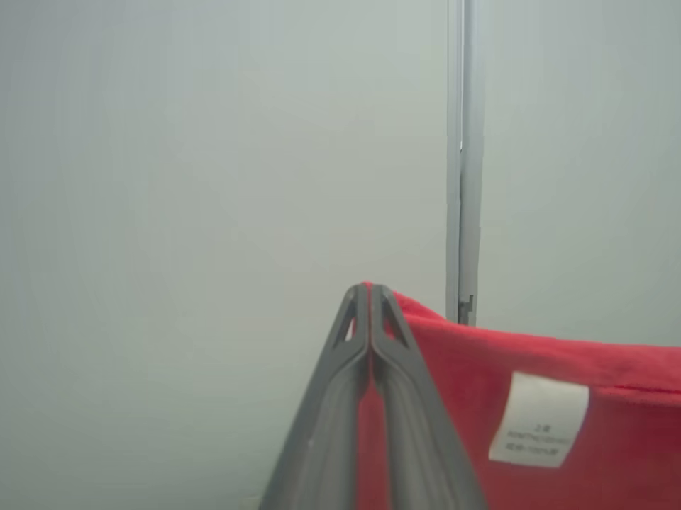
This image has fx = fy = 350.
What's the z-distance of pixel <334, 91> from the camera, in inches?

22.3

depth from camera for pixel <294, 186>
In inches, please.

22.7

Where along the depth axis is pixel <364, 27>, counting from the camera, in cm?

55.7

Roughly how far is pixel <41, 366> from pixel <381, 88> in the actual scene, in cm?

66.8

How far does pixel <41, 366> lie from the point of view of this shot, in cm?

51.9

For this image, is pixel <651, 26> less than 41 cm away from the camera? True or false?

false

